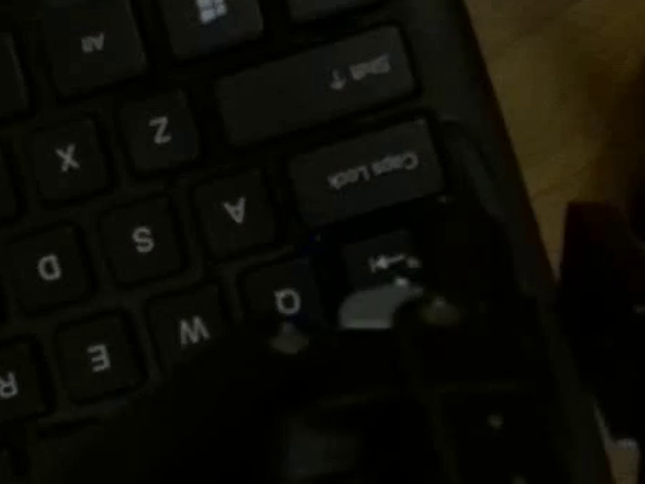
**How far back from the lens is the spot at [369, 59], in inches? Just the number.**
7.8

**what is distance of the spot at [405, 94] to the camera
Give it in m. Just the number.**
0.198

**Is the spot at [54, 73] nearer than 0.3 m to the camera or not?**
yep

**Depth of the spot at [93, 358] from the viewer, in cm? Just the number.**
20.1

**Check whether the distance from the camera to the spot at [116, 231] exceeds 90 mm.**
yep

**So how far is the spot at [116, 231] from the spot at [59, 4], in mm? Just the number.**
46

